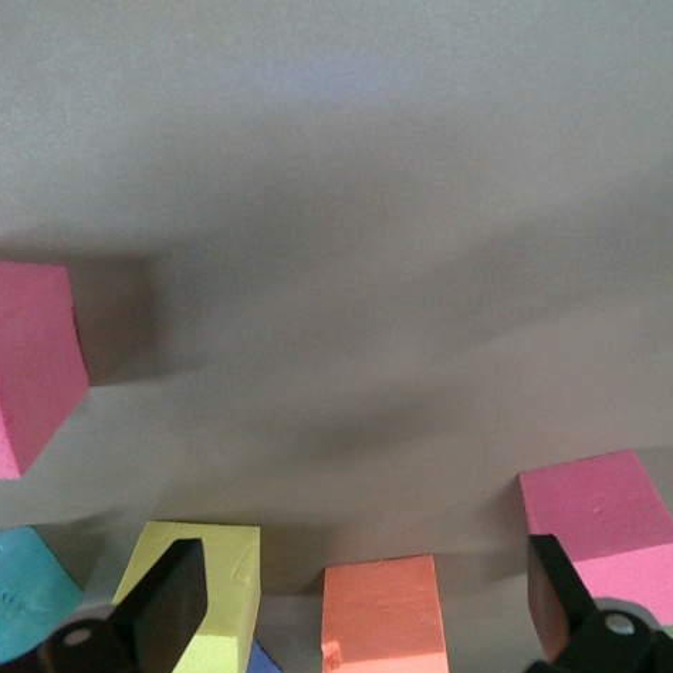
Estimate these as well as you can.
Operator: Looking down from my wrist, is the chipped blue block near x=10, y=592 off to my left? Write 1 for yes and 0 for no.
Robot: 1
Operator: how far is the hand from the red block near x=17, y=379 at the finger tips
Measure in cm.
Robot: 13.8 cm
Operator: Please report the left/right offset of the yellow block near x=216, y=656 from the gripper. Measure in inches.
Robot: 2.9 in to the left
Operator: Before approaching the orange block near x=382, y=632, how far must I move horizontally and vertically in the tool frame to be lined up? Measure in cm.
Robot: 0.1 cm to the right / 9.9 cm down
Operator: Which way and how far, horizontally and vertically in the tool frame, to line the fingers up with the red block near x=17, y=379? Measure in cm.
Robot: 12.6 cm to the left / 4.3 cm up
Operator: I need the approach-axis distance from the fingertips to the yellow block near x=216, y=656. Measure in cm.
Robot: 7.7 cm
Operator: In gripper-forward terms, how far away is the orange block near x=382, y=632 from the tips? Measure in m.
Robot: 0.102 m
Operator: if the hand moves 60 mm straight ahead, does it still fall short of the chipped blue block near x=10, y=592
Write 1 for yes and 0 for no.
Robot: 1
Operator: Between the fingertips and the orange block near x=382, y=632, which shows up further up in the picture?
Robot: the fingertips
